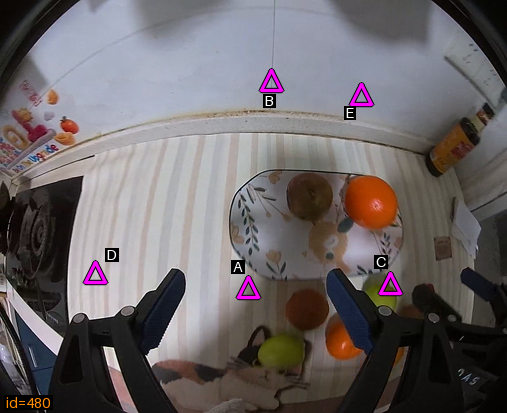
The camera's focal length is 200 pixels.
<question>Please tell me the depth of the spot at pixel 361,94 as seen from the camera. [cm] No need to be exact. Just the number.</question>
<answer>23</answer>
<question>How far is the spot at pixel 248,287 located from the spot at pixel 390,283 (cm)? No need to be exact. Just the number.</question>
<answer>23</answer>
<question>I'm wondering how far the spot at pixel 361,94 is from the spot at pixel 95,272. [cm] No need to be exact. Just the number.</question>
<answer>56</answer>
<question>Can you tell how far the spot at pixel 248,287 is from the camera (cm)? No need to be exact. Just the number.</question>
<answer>26</answer>
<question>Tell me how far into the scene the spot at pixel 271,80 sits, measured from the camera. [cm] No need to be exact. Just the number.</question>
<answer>23</answer>
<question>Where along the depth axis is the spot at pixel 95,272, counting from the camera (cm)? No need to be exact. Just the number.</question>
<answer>26</answer>
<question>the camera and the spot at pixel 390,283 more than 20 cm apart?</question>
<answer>Yes.</answer>
